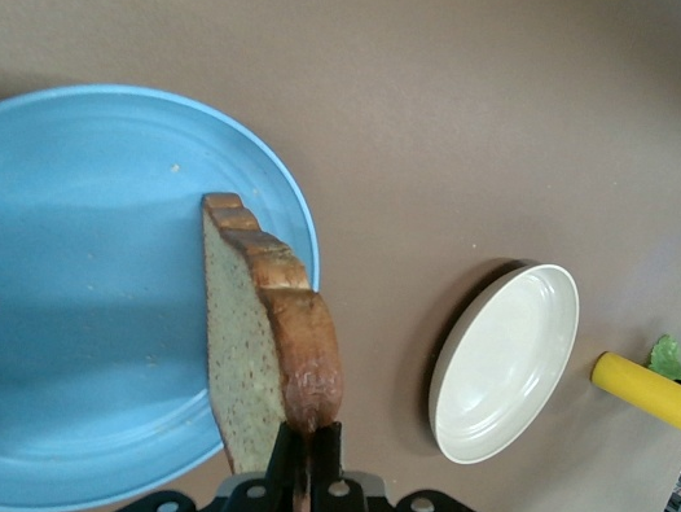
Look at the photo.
Q1. Tell me if pixel (202, 340) is nearer to the camera than 0.1 m.
A1. no

Q2. Camera-wise, pixel (457, 254) or pixel (36, 44), which is closer?
A2. pixel (36, 44)

Q3. At what distance from the camera does pixel (152, 469) appear?
A3. 0.269 m

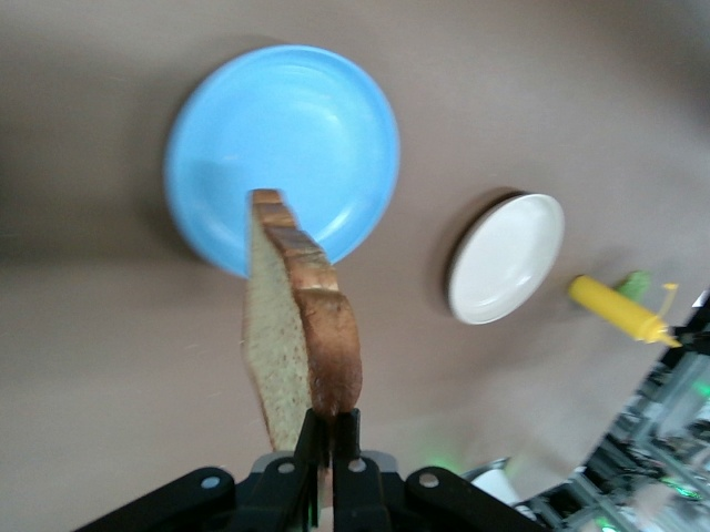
Q4. Tell me if pixel (601, 191) is nearer to the camera than 0.5 m.
A4. no

Q5. Camera-wise, pixel (631, 327) or pixel (113, 478), which is closer?
A5. pixel (113, 478)

Q6. At what distance from the camera does pixel (392, 210) appear?
A6. 0.462 m

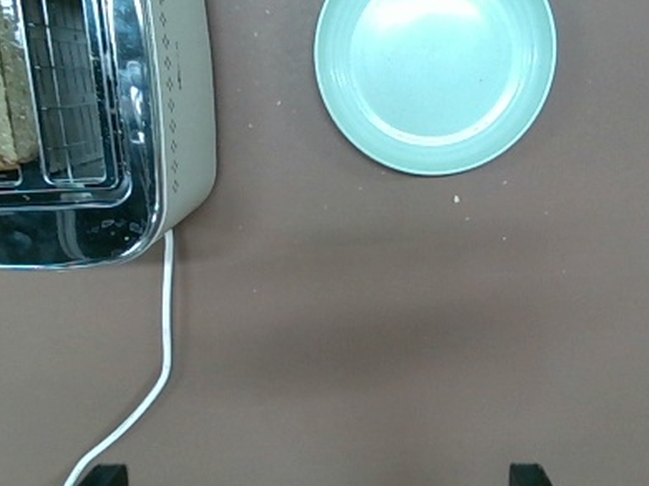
Q7. Tell me if pixel (253, 259) is nearer to the camera than 0.3 m.
A7. no

Q8. Camera-wise, pixel (619, 166) or pixel (75, 145), which is closer?
A8. pixel (75, 145)

Q9. At what distance from the camera does pixel (420, 73) appear?
A9. 0.539 m

